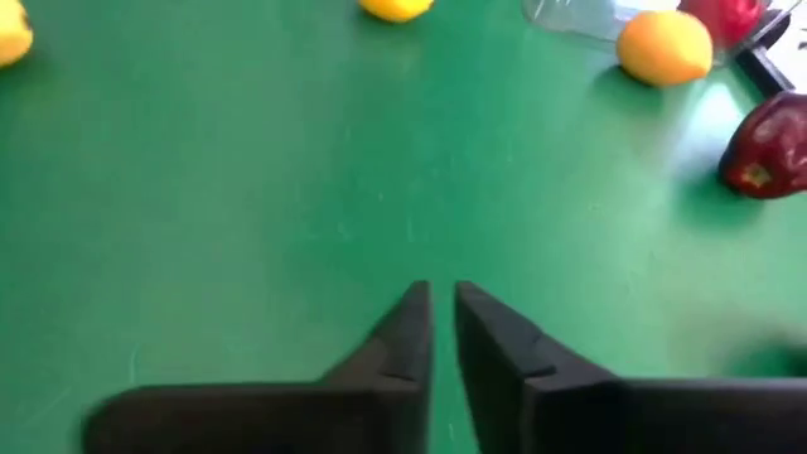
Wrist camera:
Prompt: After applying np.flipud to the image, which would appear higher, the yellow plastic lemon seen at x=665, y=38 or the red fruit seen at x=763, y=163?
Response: the red fruit

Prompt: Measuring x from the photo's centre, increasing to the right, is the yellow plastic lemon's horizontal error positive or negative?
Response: positive

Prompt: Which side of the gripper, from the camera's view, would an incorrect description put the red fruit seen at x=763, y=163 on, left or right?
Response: left

